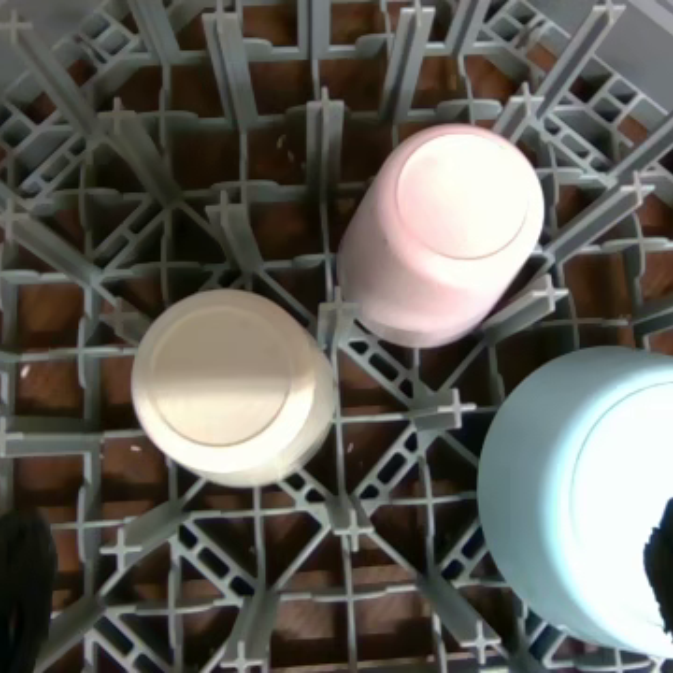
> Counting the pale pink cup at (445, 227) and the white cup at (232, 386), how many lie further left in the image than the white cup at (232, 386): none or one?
none
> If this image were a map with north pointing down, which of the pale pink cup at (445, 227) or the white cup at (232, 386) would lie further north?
the white cup
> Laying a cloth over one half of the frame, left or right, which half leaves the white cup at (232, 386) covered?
left
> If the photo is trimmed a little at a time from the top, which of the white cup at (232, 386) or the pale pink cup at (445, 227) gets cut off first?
the pale pink cup
